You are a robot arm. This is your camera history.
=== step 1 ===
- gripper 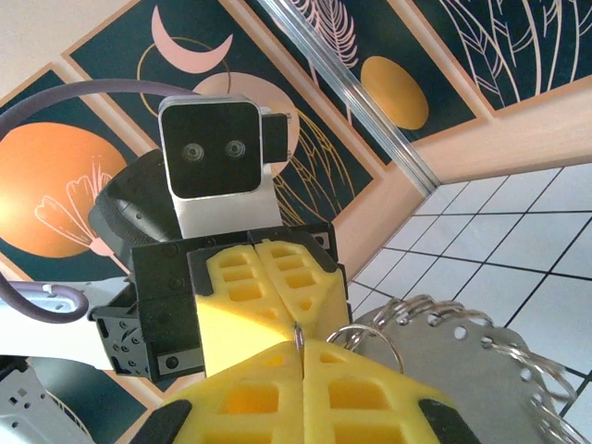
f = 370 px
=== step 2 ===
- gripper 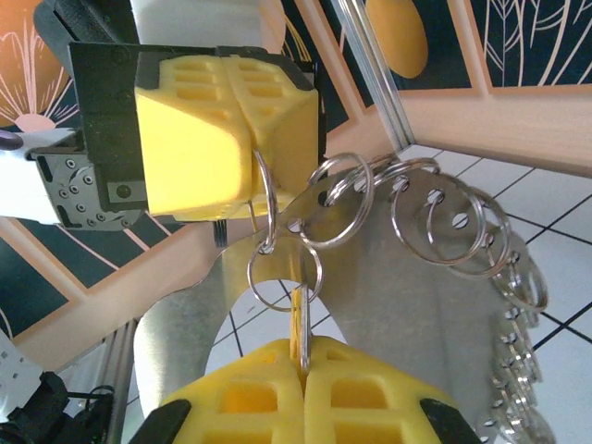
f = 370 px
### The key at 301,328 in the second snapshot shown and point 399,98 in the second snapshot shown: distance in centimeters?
79.4

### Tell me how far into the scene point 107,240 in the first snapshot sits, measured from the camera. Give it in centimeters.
25.0

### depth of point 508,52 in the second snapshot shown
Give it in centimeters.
48.4

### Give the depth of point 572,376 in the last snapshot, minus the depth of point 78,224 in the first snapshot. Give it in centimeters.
-42.1

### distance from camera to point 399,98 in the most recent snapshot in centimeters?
78.3

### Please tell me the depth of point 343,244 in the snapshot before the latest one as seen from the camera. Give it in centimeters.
84.4

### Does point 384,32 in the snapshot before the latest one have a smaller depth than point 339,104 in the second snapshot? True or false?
true

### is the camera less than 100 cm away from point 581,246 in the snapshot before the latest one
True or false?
true

